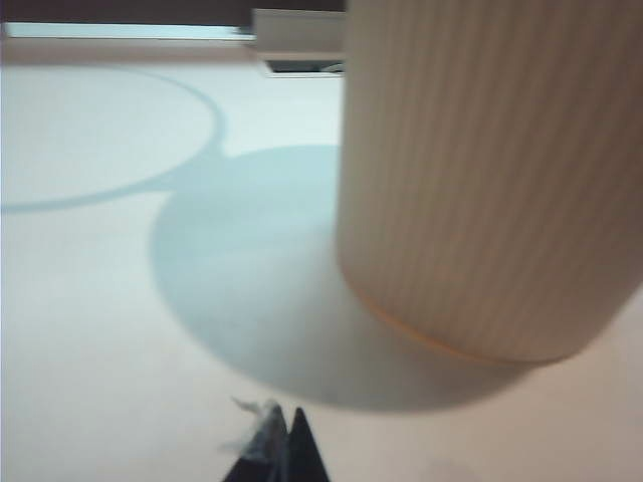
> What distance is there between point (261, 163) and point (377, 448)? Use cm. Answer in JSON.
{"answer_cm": 27.2}
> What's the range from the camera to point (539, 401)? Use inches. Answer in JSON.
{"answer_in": 9.5}
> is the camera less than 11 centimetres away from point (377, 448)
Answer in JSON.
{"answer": false}
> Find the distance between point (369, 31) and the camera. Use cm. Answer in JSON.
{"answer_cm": 19.7}
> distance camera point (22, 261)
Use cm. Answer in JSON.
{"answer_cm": 28.3}
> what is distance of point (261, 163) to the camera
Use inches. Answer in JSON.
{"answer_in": 16.1}
